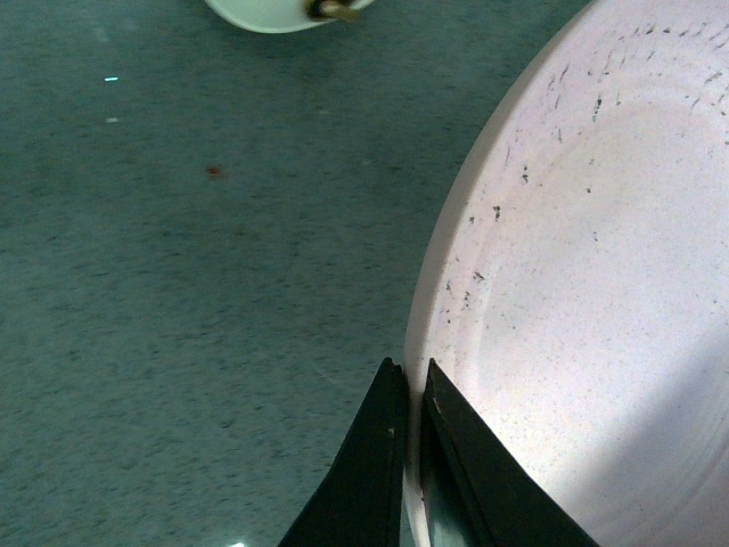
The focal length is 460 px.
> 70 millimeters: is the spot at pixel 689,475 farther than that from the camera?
Yes
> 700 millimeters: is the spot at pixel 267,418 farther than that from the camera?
No
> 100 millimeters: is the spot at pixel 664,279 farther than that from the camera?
Yes
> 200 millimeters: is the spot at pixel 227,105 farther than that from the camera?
Yes
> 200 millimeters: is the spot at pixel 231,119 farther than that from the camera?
Yes
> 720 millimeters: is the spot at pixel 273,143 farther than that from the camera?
No
